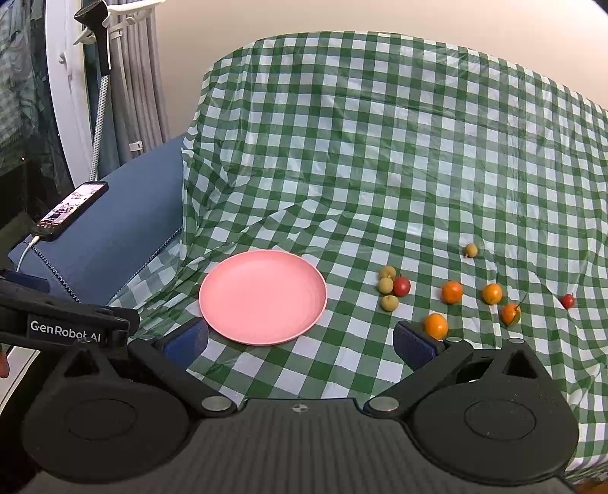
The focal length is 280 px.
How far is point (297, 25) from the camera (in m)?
0.66
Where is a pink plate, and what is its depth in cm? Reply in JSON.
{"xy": [262, 296], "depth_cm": 45.0}
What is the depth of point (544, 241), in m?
0.48
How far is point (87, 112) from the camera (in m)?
0.72
